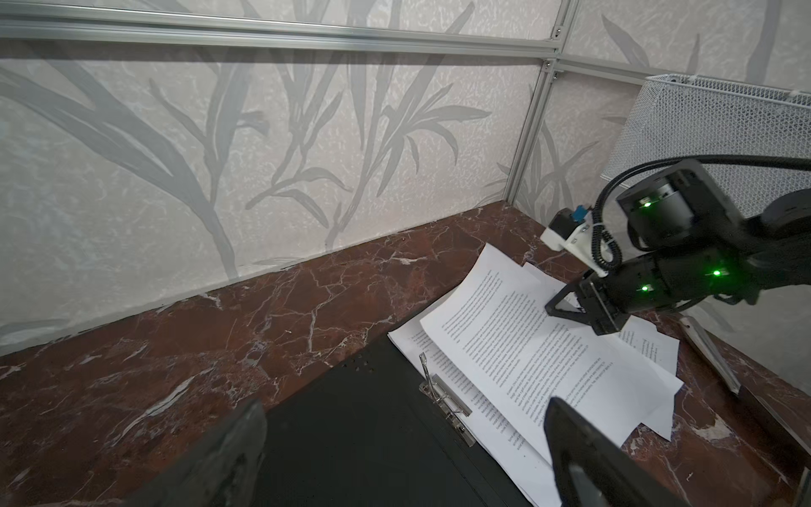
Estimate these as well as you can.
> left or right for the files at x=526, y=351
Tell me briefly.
Looks like right.
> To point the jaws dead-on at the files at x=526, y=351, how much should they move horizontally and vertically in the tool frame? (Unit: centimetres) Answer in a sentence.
Go 19.3 centimeters right and 23.7 centimeters down.
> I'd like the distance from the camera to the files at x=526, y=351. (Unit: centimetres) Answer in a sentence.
It's about 43.9 centimeters away.
